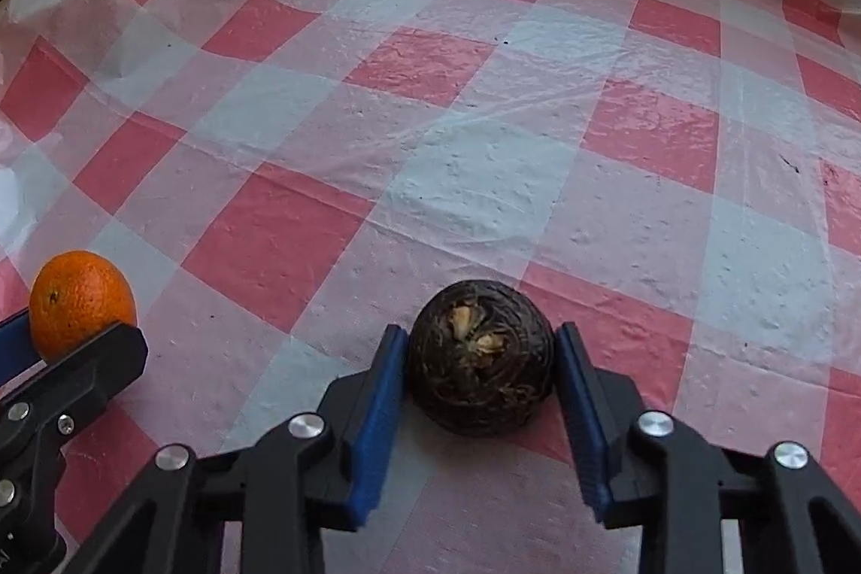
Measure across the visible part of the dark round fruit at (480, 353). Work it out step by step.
Physical span: about 4.0 cm
Edges: (475, 436), (486, 279)
Apparent span = sqrt((486 - 475)^2 + (436 - 279)^2) = 157 px
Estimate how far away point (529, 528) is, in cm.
10.0
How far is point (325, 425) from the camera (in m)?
0.076
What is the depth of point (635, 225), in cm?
15.6
